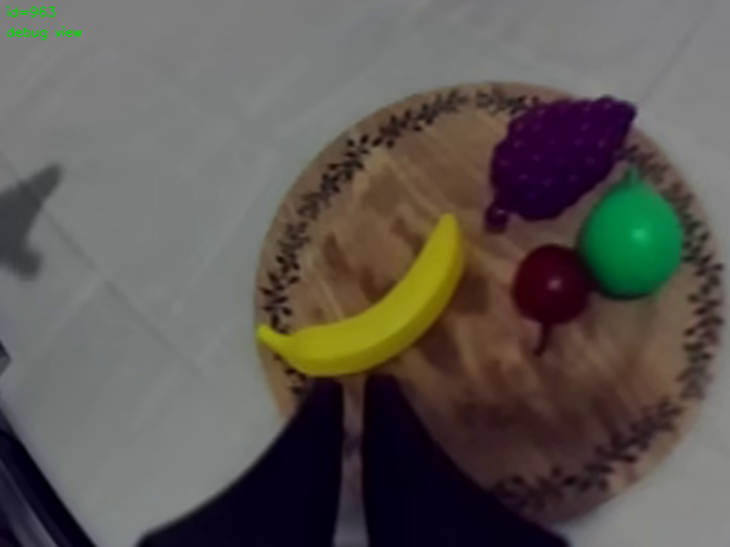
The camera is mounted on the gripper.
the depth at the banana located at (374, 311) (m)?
0.384
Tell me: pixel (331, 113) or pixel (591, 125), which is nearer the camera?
pixel (591, 125)
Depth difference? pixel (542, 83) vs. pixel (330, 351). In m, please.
0.084
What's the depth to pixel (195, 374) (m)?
0.433
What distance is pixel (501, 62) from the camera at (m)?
0.481
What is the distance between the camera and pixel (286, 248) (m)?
0.444
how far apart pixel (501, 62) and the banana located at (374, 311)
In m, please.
0.234
